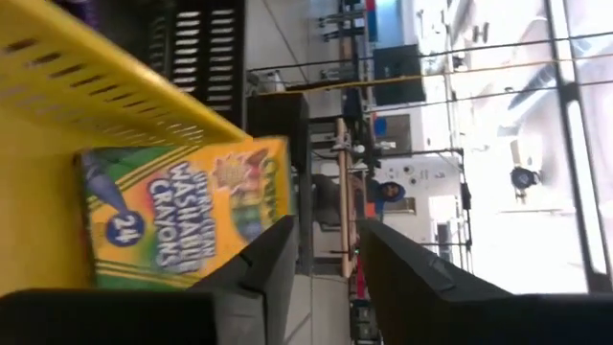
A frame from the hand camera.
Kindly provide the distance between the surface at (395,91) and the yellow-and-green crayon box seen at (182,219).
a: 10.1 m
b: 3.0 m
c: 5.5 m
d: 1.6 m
b
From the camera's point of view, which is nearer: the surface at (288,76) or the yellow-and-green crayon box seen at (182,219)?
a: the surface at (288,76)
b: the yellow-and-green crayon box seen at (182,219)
b
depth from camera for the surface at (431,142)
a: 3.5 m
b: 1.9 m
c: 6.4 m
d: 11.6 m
a
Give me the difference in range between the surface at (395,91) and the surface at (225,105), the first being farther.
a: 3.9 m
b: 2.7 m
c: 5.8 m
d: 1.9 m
b
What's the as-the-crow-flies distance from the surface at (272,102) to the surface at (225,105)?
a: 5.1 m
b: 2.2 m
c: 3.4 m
b
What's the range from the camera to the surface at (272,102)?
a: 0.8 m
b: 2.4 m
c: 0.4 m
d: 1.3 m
b
